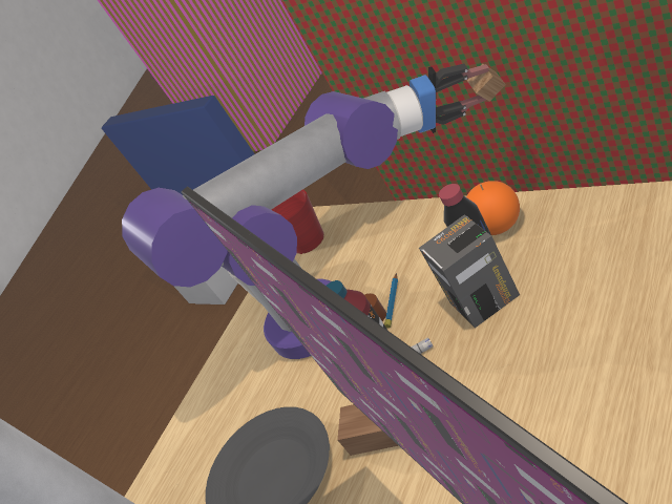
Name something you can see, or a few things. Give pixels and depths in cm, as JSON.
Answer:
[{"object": "plate", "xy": [271, 460], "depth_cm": 98.5}, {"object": "pencil", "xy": [391, 301], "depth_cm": 108.5}, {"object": "block", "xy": [486, 84], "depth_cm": 117.5}, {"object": "box", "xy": [469, 270], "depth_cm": 93.4}]

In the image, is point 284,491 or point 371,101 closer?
point 284,491

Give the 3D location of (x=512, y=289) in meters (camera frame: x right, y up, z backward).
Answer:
(0.235, -0.050, -0.978)

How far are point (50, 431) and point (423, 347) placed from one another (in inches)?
84.06

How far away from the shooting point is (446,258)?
3.050ft

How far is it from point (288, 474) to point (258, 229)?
1.055 feet

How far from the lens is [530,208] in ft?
3.605

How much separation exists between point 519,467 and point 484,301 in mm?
629

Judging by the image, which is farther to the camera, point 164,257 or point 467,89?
point 467,89

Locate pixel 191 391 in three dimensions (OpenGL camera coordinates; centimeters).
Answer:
(-23.0, -22.2, -117.2)

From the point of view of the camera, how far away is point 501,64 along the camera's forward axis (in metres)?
1.300

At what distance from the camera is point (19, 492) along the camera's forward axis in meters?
0.520

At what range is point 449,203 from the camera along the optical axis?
38.61 inches

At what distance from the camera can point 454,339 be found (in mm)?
988

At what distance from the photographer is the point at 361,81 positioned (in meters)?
1.464

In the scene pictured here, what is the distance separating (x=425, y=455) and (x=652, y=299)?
0.425 metres

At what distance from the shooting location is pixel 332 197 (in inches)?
114.53

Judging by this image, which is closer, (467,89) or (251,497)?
(251,497)
